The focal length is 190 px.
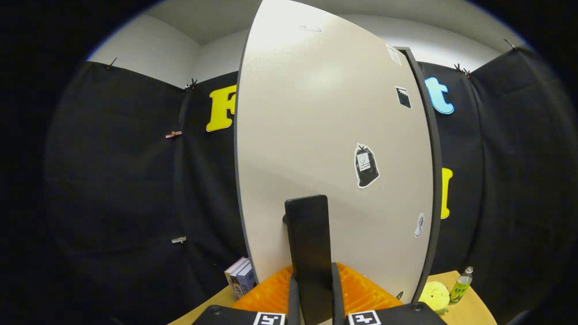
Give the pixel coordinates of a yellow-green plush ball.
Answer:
(435, 296)

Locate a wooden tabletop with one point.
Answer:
[471,318]

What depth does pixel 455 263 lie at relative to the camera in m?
0.62

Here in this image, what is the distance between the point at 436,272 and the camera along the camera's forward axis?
66.0 centimetres

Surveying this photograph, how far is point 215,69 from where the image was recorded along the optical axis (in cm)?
111.4

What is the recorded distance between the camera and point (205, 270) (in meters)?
0.81

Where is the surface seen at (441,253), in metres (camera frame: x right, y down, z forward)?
(0.882, 0.607, 0.680)

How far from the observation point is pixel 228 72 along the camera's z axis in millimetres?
1083

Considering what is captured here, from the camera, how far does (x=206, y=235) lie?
2.845 feet

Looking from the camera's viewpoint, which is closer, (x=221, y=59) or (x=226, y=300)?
(x=226, y=300)

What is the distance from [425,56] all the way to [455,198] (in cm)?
107.2

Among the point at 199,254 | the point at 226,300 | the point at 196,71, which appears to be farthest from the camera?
the point at 196,71

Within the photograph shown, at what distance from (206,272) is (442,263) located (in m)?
1.43

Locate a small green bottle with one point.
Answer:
[461,285]

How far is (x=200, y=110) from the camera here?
1.03m

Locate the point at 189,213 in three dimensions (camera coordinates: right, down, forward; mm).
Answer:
(-570, 300, 888)

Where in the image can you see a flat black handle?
(308, 246)

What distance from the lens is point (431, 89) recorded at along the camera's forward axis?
0.76 m

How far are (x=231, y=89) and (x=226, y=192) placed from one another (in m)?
0.69

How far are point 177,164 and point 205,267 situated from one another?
26.89 inches

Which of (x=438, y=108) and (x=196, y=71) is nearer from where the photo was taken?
(x=438, y=108)
